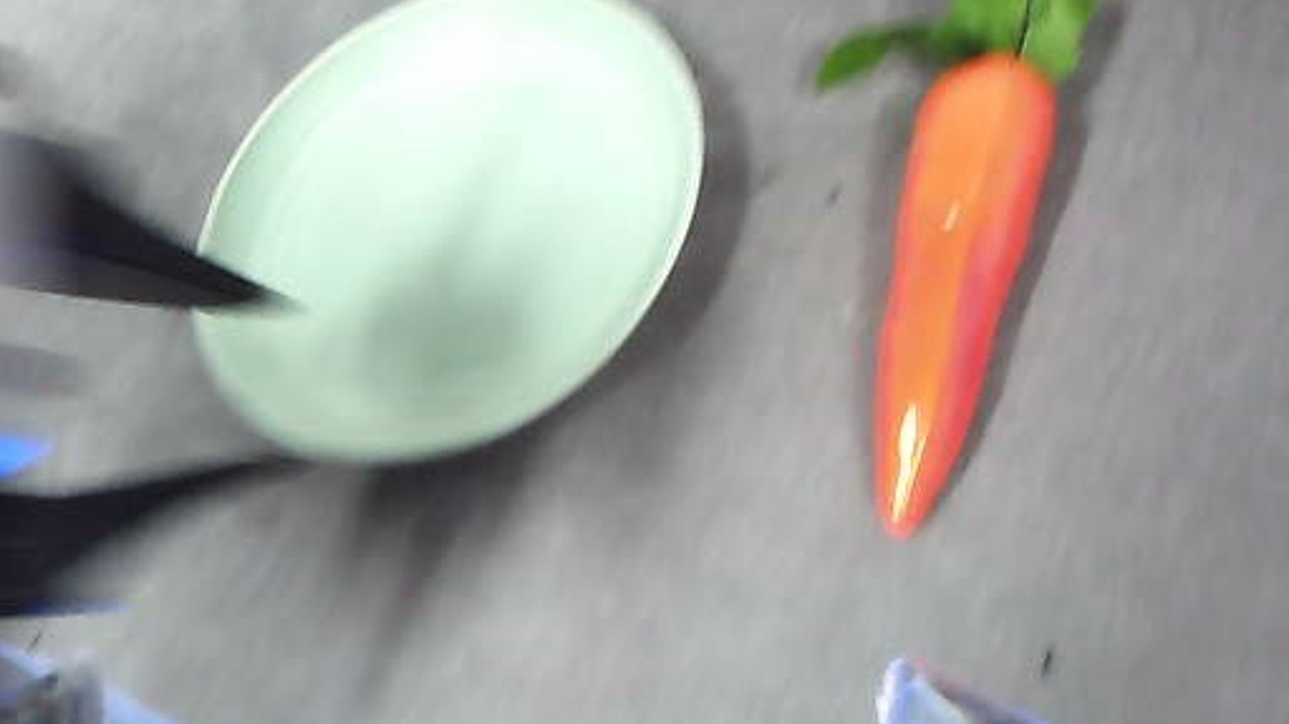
(1) To get rid of the carrot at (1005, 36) with a single half-width crop, which side should I cut away, left or right?
Solution: Right
(2) Would taping a card over the left half of the image leave the carrot mostly uncovered?
Solution: Yes
